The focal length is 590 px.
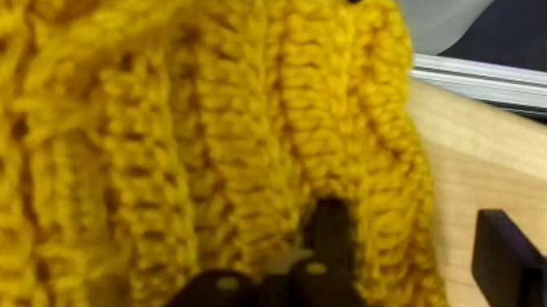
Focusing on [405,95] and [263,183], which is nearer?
[263,183]

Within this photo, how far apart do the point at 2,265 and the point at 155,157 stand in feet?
0.132

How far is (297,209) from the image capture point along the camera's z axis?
15.3 centimetres

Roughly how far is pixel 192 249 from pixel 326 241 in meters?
0.033

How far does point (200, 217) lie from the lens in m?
0.145

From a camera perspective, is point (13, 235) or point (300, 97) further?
point (300, 97)

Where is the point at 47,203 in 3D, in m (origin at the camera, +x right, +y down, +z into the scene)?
(-0.050, 0.011, 0.134)

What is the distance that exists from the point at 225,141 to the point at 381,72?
5.2 centimetres

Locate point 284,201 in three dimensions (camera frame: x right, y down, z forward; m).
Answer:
(0.003, 0.013, 0.151)

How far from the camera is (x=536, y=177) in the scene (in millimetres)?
198

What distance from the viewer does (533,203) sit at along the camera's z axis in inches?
7.71

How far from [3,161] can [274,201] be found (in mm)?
63

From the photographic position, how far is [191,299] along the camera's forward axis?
0.114m

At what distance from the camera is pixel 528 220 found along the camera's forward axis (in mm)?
194

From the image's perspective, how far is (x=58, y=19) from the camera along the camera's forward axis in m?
0.138

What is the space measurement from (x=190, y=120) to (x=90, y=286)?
0.150ft

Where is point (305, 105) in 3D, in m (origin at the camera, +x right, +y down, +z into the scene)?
(0.009, -0.013, 0.159)

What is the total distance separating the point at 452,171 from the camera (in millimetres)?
190

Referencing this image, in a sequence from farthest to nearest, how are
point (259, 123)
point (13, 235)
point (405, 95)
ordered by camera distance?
point (405, 95) → point (259, 123) → point (13, 235)

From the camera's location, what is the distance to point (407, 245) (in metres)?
0.169

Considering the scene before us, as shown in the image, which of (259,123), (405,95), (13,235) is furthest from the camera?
(405,95)

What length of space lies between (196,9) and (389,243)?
8.2 centimetres

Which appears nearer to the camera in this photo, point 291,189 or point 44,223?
point 44,223
